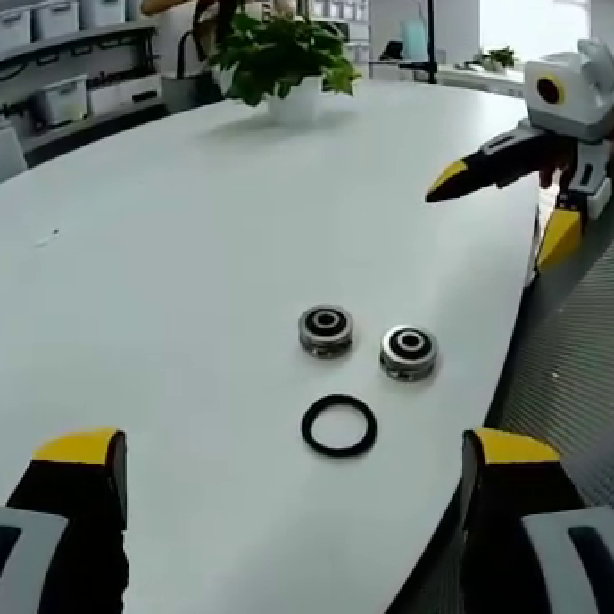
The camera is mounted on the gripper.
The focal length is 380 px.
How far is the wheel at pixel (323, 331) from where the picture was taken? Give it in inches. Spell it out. eleven inches
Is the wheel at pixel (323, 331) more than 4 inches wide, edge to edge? no
